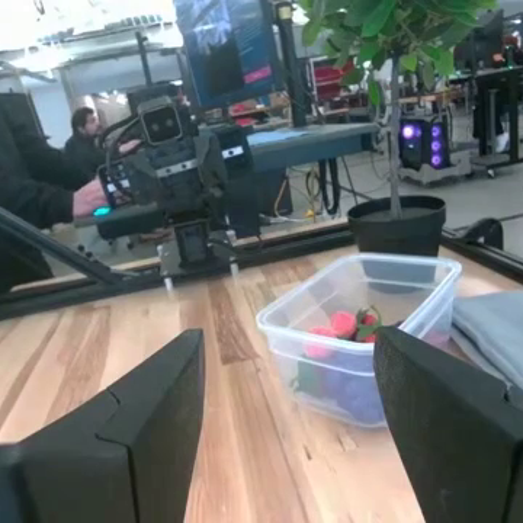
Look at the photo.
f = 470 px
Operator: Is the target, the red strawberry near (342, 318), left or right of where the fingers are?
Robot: Right
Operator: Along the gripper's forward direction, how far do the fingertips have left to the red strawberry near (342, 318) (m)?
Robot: 0.311 m
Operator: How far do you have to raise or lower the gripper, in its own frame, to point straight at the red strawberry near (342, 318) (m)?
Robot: 0.153 m down
